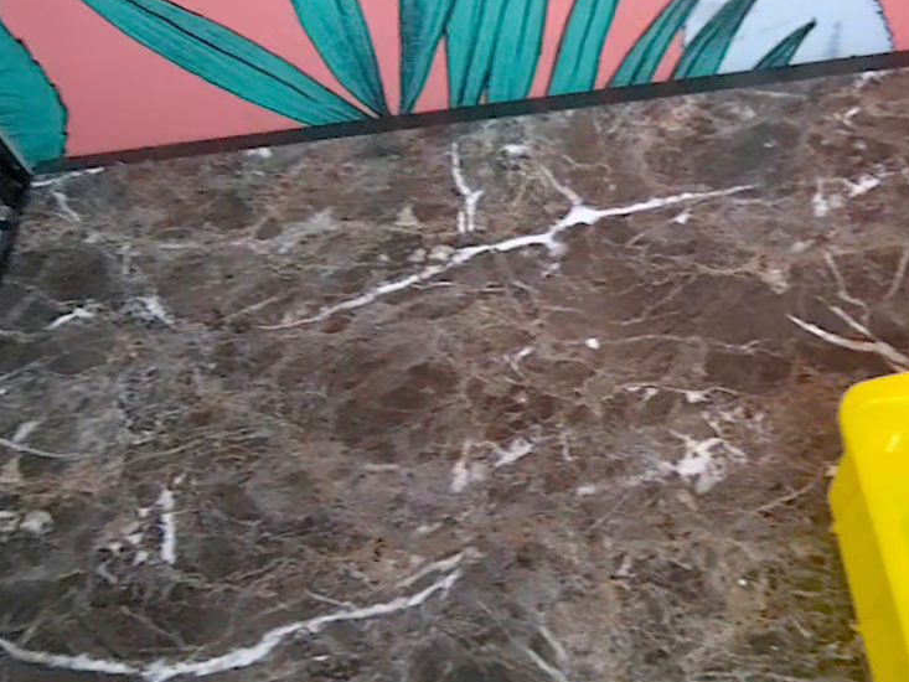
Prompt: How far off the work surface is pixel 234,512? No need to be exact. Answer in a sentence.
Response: It's 0 inches up.

